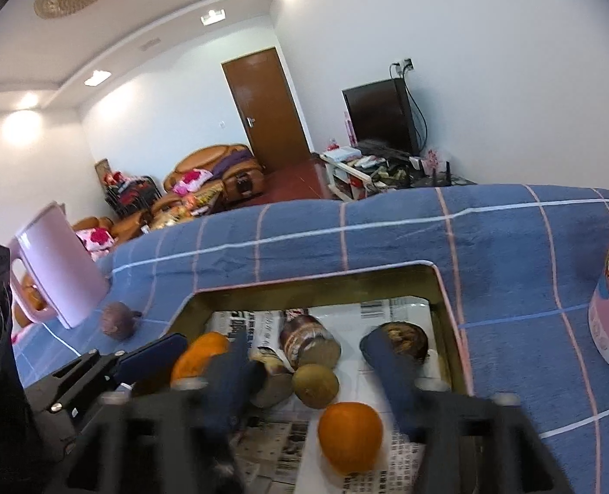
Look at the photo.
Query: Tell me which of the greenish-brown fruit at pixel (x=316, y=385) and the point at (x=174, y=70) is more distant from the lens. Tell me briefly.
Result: The point at (x=174, y=70), I'd say.
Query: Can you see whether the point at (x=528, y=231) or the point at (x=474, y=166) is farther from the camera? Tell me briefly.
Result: The point at (x=474, y=166) is farther.
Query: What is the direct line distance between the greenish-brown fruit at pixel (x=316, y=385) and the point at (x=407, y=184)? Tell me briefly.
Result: Around 122.1 cm.
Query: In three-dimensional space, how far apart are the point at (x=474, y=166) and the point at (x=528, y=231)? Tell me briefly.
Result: My estimate is 115.5 cm.
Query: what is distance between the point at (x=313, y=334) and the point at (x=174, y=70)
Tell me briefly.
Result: Close to 474.8 cm.
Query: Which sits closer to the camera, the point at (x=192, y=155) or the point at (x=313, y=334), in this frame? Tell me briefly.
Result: The point at (x=313, y=334) sits closer.
